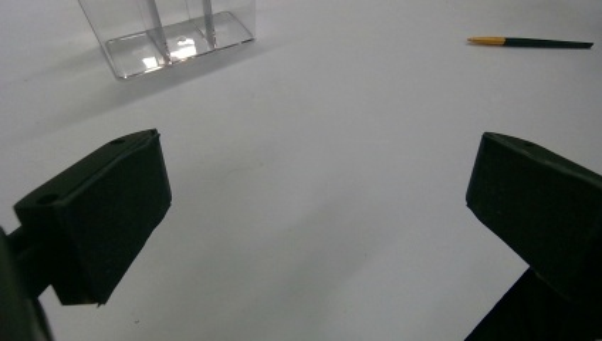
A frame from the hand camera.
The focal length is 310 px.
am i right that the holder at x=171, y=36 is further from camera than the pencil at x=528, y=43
no
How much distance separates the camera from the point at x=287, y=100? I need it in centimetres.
24.7 centimetres
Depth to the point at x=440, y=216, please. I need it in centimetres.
19.7 centimetres
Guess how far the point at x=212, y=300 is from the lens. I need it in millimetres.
155 millimetres
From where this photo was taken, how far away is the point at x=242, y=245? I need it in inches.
6.8 inches
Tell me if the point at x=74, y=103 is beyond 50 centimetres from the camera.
no
